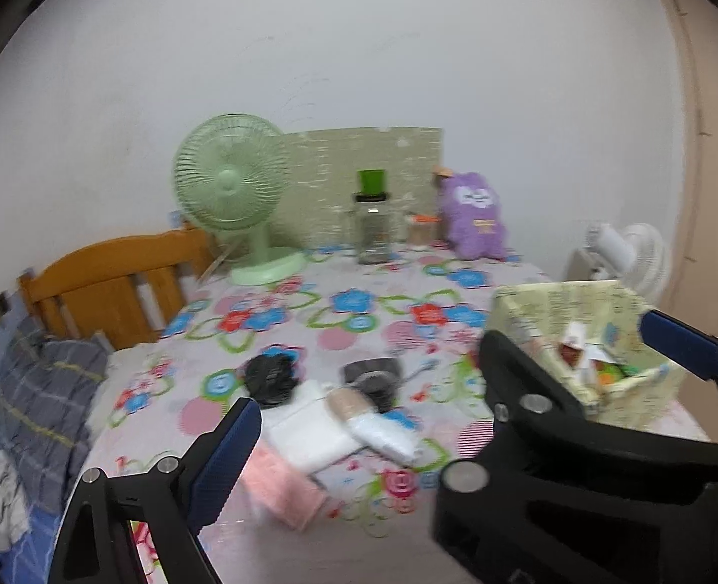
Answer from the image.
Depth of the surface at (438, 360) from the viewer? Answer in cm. 34.4
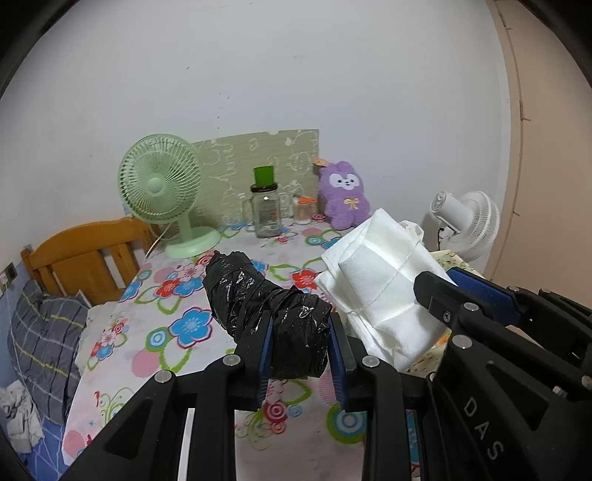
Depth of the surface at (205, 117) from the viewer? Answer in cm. 53.9
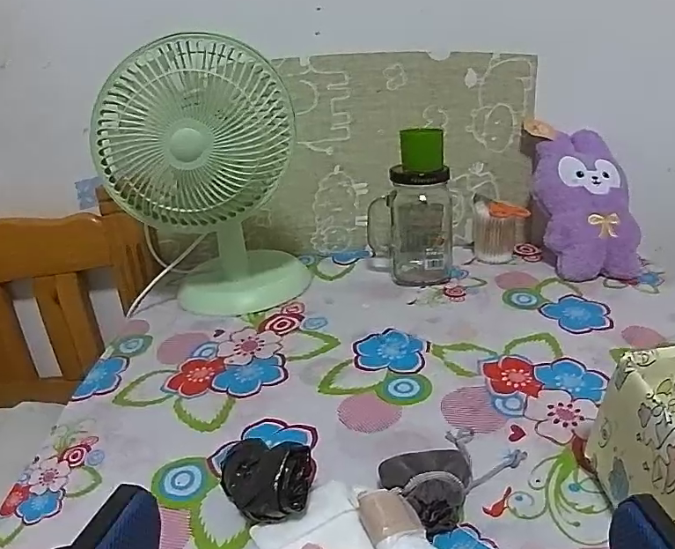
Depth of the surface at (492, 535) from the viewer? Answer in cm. 30.3
